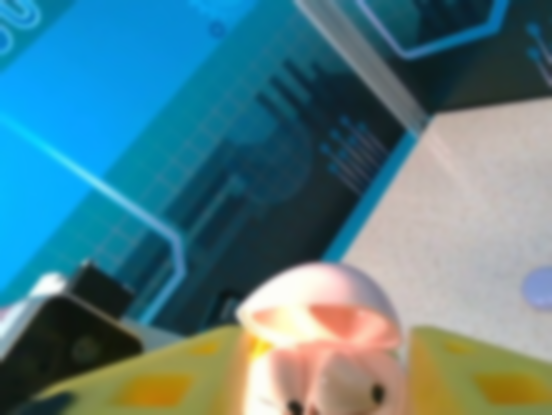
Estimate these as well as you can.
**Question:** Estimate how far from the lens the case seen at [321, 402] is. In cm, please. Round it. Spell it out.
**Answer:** eleven centimetres

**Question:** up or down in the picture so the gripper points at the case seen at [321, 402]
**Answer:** down

